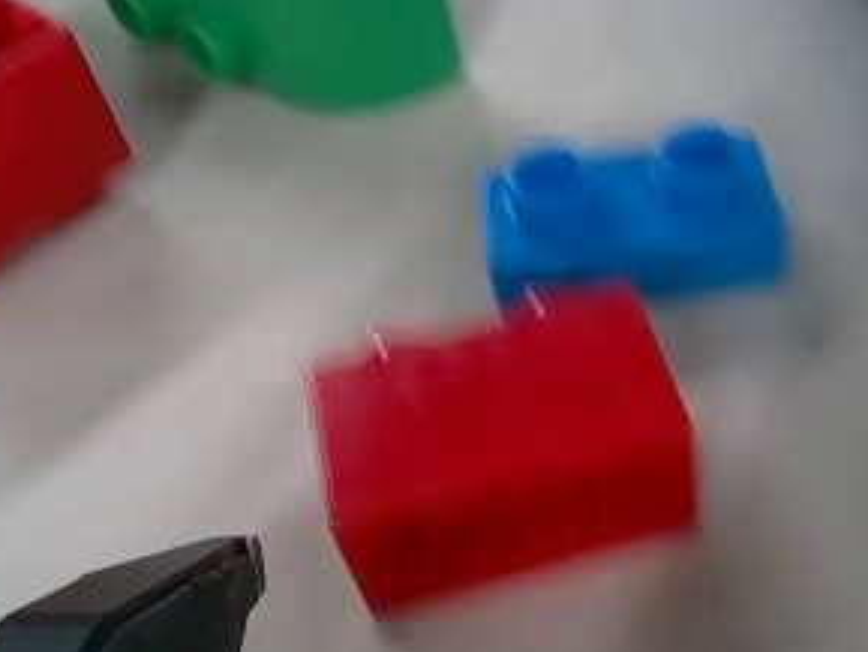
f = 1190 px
**Looking at the picture, what's the actual width of the blue block at x=680, y=214? Answer in a sentence.**
I'd put it at 1.7 centimeters.

**Tell me the actual length of the blue block at x=680, y=214. Answer in a sentence.**
I'd say 3.1 centimeters.

